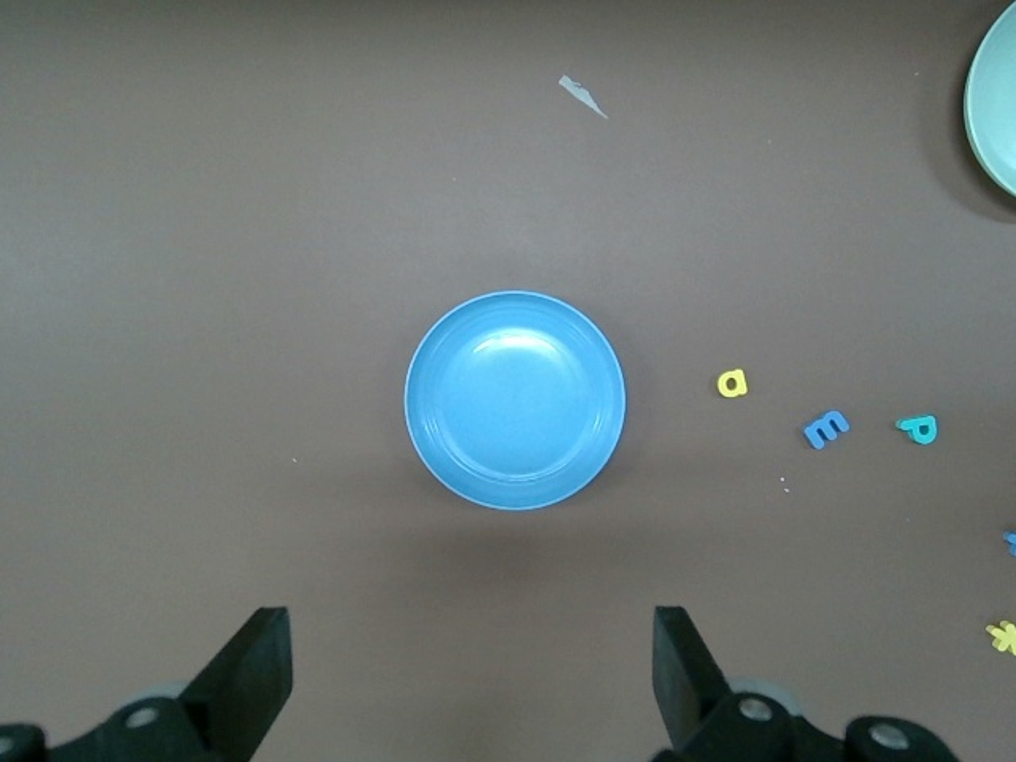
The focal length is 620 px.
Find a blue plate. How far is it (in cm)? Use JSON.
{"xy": [515, 400], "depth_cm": 56.9}
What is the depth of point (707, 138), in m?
0.549
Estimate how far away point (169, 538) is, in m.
0.599
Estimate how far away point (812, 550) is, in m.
0.579
